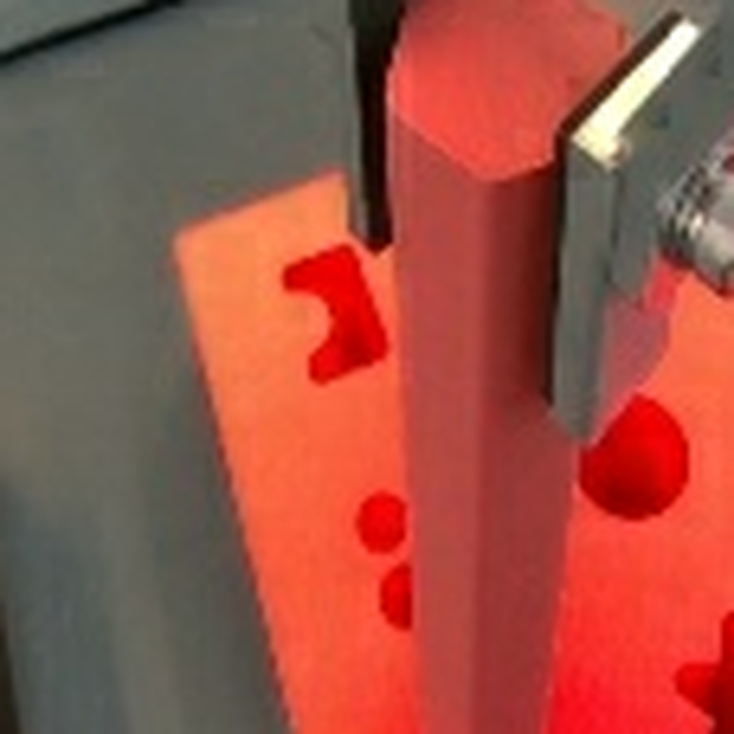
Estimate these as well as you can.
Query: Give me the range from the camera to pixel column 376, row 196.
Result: about 14.8 cm
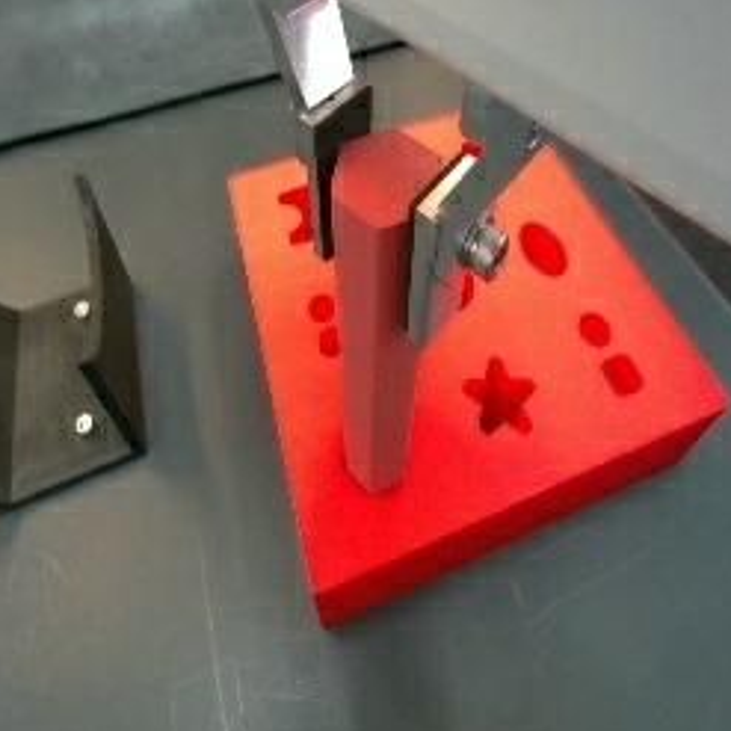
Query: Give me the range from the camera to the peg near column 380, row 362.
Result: about 15.0 cm
